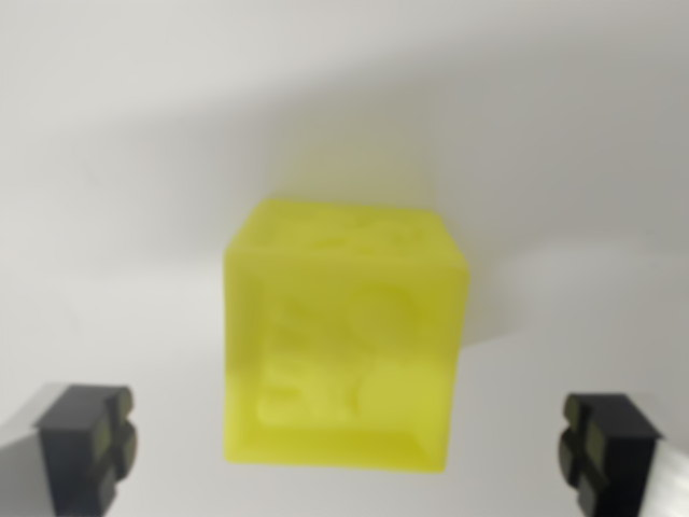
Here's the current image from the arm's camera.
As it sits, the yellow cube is 5 cm tall.
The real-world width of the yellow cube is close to 5 cm.
